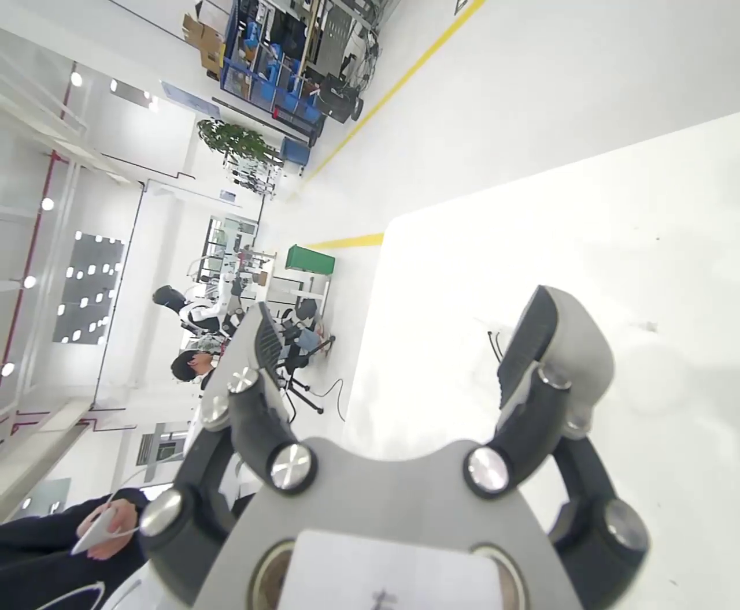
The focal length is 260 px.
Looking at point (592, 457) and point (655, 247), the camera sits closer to point (592, 457).
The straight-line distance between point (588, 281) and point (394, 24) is 3825 millimetres.
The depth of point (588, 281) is 269 millimetres.
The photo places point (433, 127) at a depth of 1780 millimetres.
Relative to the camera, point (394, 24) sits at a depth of 2819 millimetres.
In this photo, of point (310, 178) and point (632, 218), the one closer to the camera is point (632, 218).
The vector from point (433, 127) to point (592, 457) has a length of 2068 millimetres.
